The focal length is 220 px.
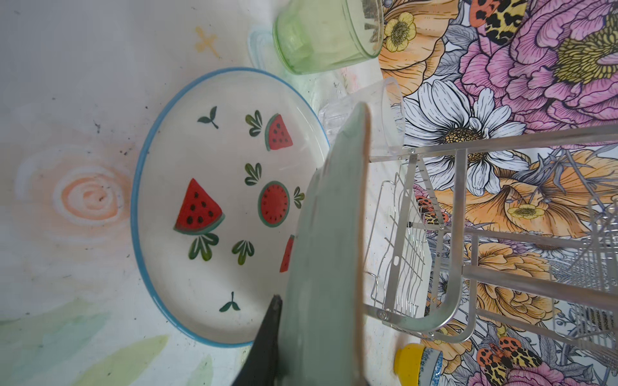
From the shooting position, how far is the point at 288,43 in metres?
0.218

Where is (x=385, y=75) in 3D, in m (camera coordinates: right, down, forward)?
(0.190, -0.233, 0.491)

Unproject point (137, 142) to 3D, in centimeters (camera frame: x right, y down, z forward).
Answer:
(-10.8, -2.7, 14.3)

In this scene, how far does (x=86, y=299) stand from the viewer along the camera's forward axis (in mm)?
125

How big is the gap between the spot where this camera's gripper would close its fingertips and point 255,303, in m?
0.109

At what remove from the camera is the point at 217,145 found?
162 millimetres

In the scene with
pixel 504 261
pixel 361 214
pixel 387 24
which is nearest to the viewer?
pixel 361 214

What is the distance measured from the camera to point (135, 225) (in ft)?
0.410

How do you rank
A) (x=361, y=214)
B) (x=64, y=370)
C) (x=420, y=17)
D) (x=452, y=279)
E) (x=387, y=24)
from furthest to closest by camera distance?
(x=387, y=24) > (x=420, y=17) > (x=452, y=279) > (x=64, y=370) > (x=361, y=214)

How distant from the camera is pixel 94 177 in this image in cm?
12.7

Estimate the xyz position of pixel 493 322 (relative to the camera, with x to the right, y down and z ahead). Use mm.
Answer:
(644, 428, 727)

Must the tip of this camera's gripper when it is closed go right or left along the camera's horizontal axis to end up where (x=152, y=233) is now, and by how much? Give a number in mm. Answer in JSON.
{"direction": "left", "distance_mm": 88}

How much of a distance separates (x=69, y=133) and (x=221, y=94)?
0.295 ft

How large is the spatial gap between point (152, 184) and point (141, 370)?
119 mm

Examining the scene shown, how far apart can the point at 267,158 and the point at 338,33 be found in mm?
115

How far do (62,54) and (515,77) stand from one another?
0.593 meters

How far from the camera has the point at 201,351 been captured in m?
0.177

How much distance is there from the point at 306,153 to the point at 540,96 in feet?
1.535

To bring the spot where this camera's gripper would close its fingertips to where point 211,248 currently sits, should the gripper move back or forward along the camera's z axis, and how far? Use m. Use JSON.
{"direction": "forward", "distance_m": 0.063}

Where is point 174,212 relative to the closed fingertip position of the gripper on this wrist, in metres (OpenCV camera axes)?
(-0.080, -0.035, 0.044)

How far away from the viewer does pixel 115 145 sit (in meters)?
0.134

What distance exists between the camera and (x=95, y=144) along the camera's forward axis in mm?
127

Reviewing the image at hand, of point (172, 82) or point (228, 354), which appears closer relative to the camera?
point (172, 82)

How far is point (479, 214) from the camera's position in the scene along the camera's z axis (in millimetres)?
643

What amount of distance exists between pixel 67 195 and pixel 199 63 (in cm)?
12.0

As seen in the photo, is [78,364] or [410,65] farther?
[410,65]
